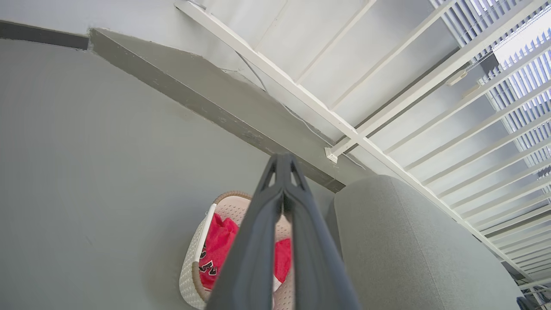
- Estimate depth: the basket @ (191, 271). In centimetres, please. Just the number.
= 33.5
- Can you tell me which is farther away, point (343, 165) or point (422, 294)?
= point (343, 165)
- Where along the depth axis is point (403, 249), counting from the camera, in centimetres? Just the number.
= 50.8
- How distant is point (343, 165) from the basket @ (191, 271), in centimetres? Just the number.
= 92.3
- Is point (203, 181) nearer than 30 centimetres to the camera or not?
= No.
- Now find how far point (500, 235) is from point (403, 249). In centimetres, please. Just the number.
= 157.6
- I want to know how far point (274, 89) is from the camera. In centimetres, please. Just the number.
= 104.5
